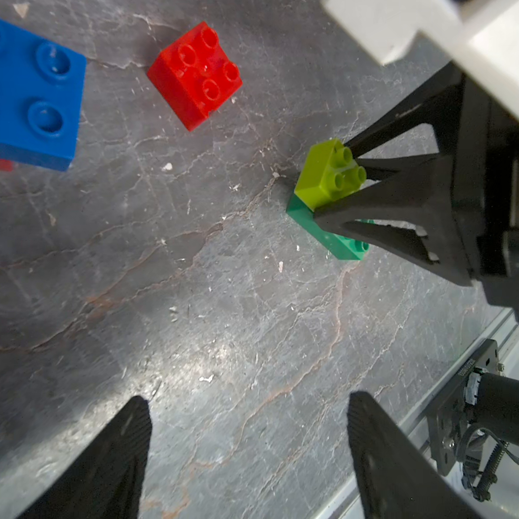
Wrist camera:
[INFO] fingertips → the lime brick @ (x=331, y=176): 12 cm
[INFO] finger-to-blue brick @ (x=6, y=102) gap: 11 cm
